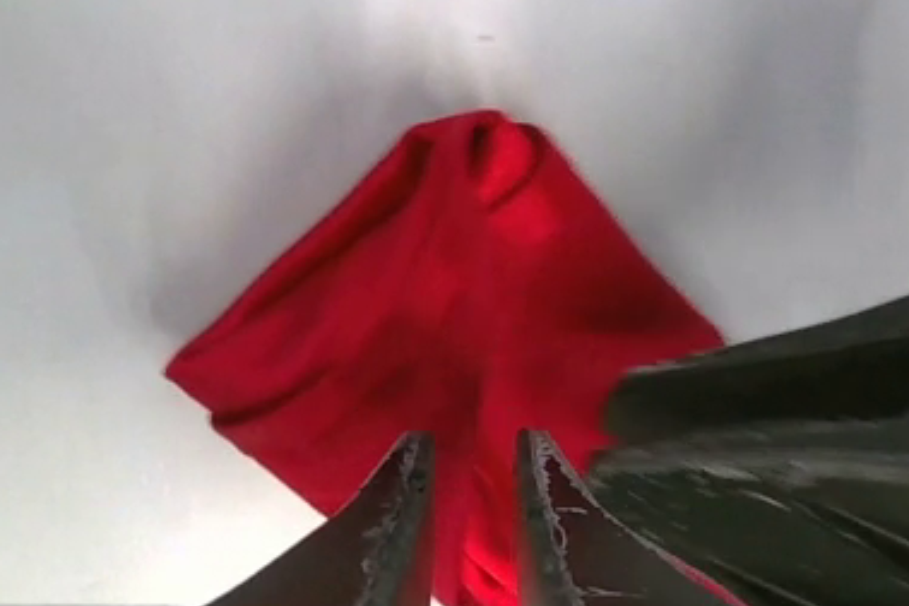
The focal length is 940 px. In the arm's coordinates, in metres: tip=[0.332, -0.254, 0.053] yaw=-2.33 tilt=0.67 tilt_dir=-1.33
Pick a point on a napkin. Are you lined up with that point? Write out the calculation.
Napkin: pixel (429, 287)
Spot straight below the gripper: (419, 401)
Error right in the image ≈ 0.003 m
Error up in the image ≈ 0.022 m
Image right, in the arm's axes = (cos(yaw), sin(yaw)) = (cos(-2.33), sin(-2.33)) = (-0.688, -0.725)
Image up, in the arm's axes = (-sin(yaw), cos(yaw)) = (0.725, -0.688)
Move = error right × image right + error up × image up = 0.003 × (-0.688, -0.725) + 0.022 × (0.725, -0.688) = (0.014, -0.017) m
Target = tip + move = (0.332, -0.254) + (0.014, -0.017) = (0.346, -0.271) m
Length of the move = √(0.014² + (-0.017)²) = 0.022 m
Lined up (within 0.02 m)? 0.022 ≥ 0.02, so no
